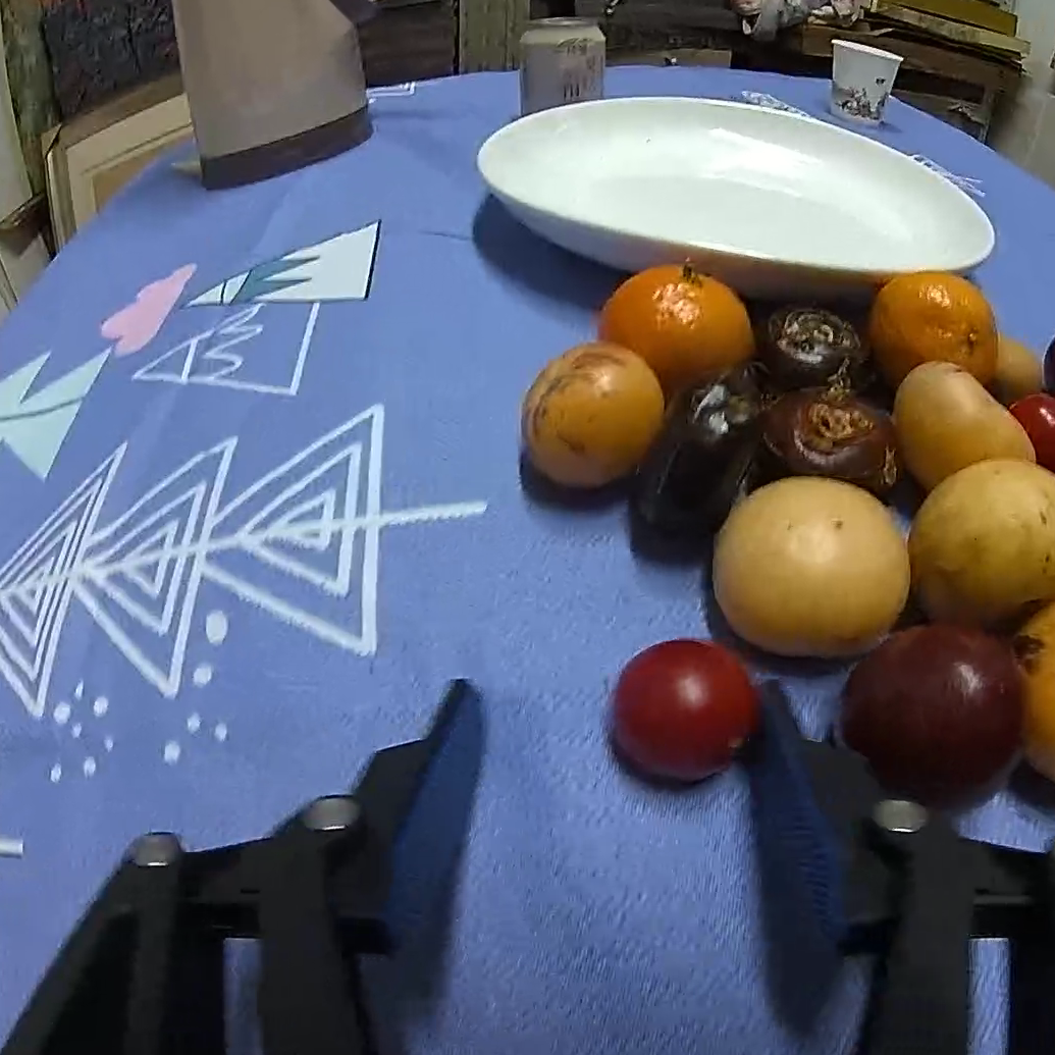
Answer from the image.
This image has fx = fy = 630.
Find the distance between the white plate and the camera. I need it in centimeters. Roughly is fine. Reply in plain English. Estimated at 30 centimeters.
Can I get the width of the small red tomato at (x=686, y=703)? I need it in centimeters. Roughly is fine. Reply in plain English. 3 centimeters wide.
Guess how far the orange-yellow fruit at (x=590, y=423) is from the lens. I need it in centimeters. Roughly is fine. Reply in plain English. 14 centimeters or so.
